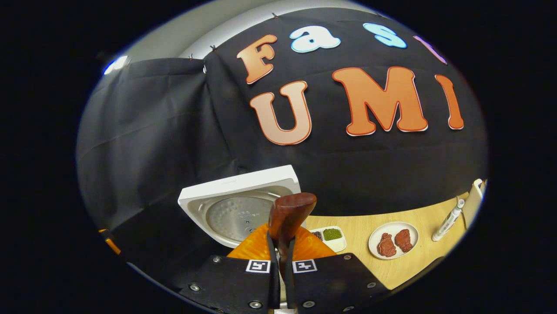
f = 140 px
Is distance camera to the point at 197,176 smaller than 30 cm? (yes/no) Answer: no
How far off is the point at 219,129 from whoever took this picture? Answer: Somewhere near 81.8 cm.
For the log: distance between the point at 327,221 and the table at 361,226? Answer: Approximately 16.8 cm.
distance from camera to the raised lid at 237,209? Answer: Roughly 25.5 cm.
